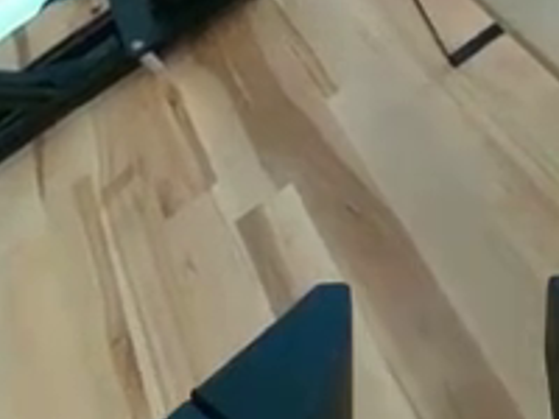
measured depth of the spot at pixel (222,339): 0.529 meters
estimated 3D distance, the spot at pixel (255,263) to the spot at pixel (222,339): 0.050 meters
nearest pick (the spot at pixel (48,230), the spot at pixel (445,180)): The spot at pixel (445,180)
the spot at pixel (255,263) depth estimate: 0.548 meters
the spot at pixel (76,308)-the spot at pixel (456,143) closer to camera: The spot at pixel (456,143)
the spot at pixel (482,213) observed depth: 0.483 meters
measured distance the spot at pixel (456,143) to the spot at pixel (76,308): 0.270 meters
